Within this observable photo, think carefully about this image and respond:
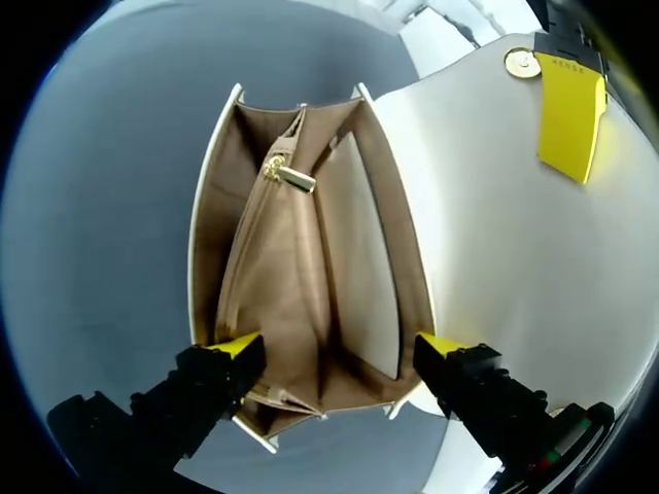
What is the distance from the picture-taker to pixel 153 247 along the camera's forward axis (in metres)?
0.136

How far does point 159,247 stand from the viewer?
0.139 m

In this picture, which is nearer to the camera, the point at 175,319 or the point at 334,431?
the point at 175,319

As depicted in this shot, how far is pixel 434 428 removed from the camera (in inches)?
11.49

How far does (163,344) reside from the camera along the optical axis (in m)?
0.132

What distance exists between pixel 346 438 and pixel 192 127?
39.7 centimetres

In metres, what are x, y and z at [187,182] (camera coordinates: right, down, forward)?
(-0.136, -0.066, 0.153)

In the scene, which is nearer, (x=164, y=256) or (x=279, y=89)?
(x=164, y=256)

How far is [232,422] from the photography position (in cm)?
15.0

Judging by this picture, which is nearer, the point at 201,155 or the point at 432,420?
the point at 201,155

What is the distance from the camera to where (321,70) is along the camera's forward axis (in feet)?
0.743

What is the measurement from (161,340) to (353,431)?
24.3cm

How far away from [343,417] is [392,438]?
0.125 meters

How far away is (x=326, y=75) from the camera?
230 mm

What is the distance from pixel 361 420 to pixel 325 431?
5.0 cm

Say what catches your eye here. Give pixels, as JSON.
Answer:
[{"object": "gold snap", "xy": [522, 62]}]

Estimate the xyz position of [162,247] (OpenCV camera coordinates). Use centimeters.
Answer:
(-15.1, -0.7, 14.0)

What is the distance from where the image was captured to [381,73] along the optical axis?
284mm
